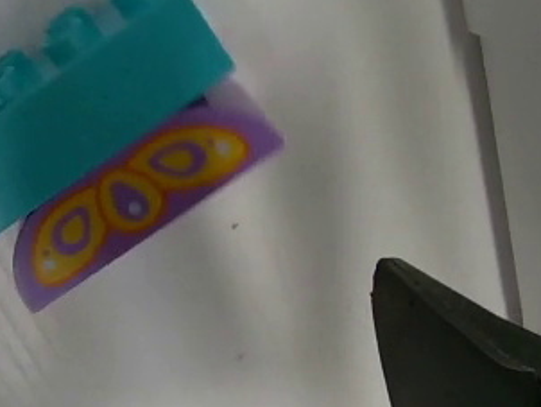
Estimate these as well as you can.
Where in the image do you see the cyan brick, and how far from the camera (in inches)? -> [70, 106], 5.0 inches
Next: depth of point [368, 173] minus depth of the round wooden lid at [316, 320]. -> I can't answer that: there isn't a round wooden lid in the photo.
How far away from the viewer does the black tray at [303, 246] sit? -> This photo doesn't show any black tray.
